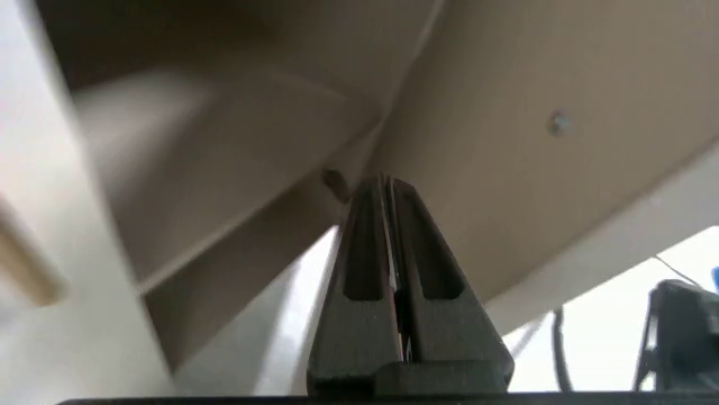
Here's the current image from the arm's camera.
The distance from the camera to point (85, 53) is 17 inches.
Between point (258, 314) and point (208, 320), the greater distance from the camera belongs to point (258, 314).
Taking depth into account, point (208, 320) and point (127, 144) are 12 inches apart.
The distance of point (199, 46) from point (85, 53) is about 5 inches.
Point (287, 227) sits 28 inches from the camera.
Point (202, 322) lies at roughly 22 inches from the camera.
Judging by eye, point (199, 46) is 20 inches from the camera.
The depth of point (127, 144) is 14 inches.
